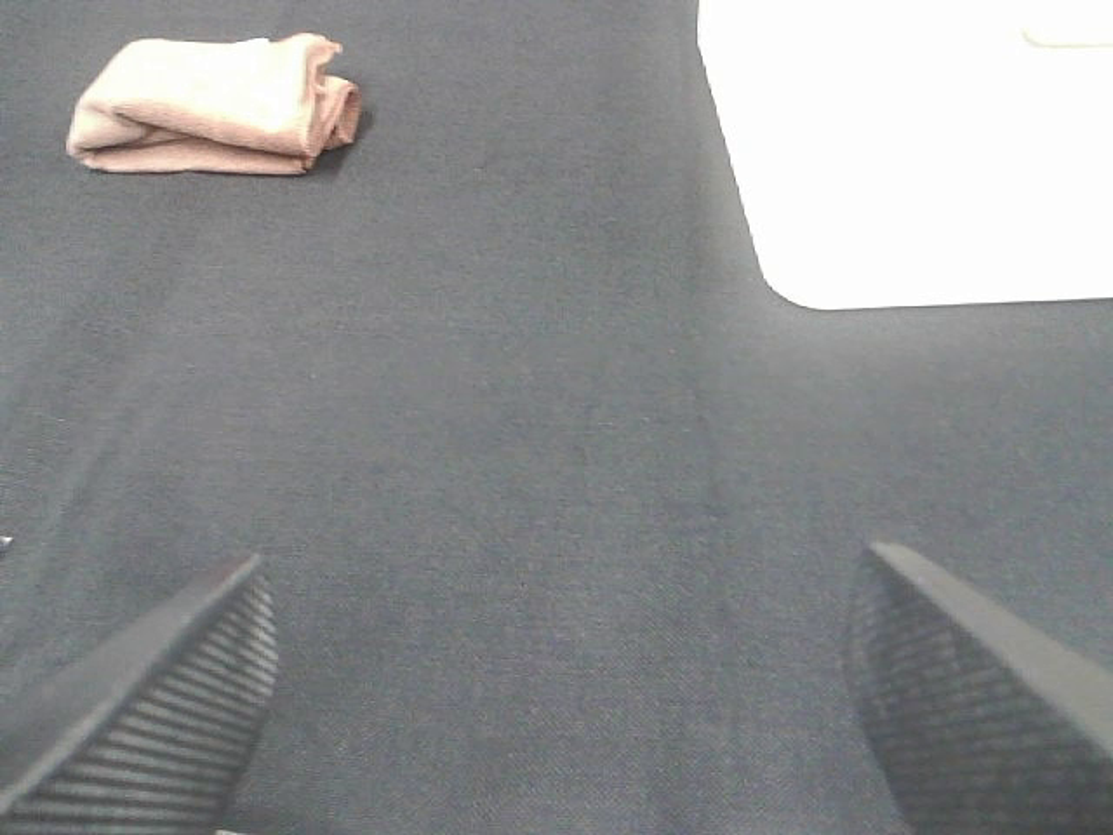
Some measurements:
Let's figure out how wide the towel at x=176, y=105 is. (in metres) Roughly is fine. 0.09 metres
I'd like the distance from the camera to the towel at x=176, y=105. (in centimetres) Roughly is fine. 54 centimetres
